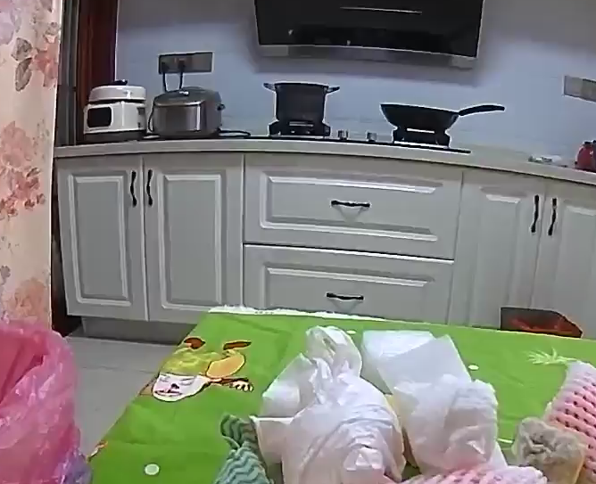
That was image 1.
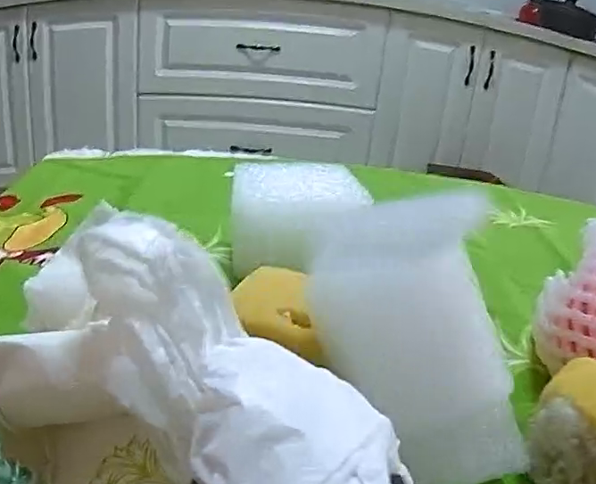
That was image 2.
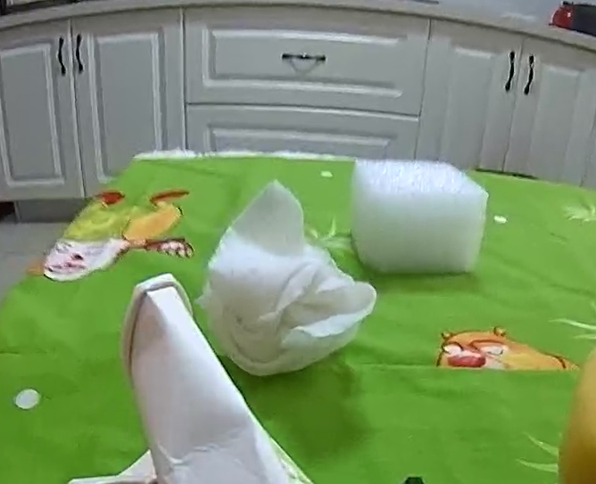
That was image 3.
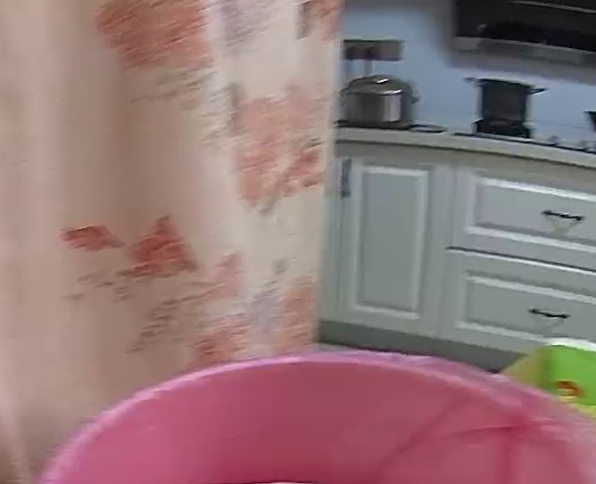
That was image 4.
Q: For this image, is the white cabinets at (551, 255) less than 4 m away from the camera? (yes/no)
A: Yes.
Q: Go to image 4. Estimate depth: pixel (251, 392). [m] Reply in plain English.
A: Roughly 0.30 m.
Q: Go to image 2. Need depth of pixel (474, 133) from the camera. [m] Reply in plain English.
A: Depth: 1.67 m.
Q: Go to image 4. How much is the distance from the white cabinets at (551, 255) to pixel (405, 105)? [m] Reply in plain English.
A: The distance is about 0.79 m.
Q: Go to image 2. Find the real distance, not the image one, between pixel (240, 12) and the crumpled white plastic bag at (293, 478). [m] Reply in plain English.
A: My estimate is 1.63 m.
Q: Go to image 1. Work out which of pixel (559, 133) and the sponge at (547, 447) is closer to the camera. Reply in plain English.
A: The sponge at (547, 447) is the nearer one.
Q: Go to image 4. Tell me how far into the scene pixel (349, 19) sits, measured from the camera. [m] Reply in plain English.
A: Somewhere near 2.29 m.
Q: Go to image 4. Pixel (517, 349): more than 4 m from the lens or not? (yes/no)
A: No.
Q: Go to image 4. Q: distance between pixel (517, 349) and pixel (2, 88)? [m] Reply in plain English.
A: 1.77 m
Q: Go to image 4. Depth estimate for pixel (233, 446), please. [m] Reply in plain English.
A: Around 0.29 m.
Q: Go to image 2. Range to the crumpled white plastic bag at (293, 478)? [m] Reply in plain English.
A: Its depth is about 0.09 m.
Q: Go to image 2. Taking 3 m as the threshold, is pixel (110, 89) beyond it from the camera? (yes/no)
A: No.
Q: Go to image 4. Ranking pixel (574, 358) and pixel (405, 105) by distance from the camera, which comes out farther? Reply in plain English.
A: Pixel (405, 105), I'd say.
